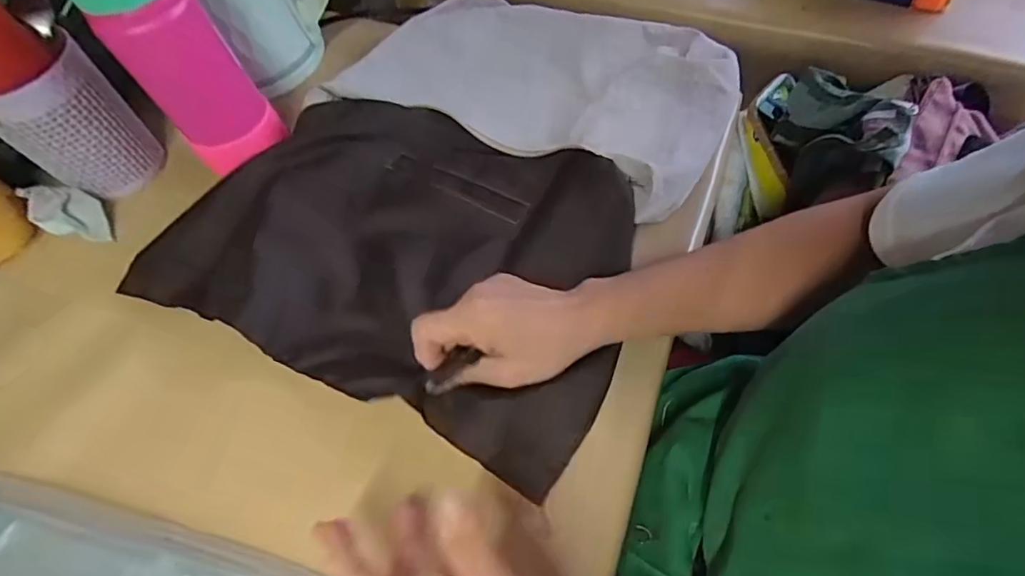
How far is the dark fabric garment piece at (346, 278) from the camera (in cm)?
43.6
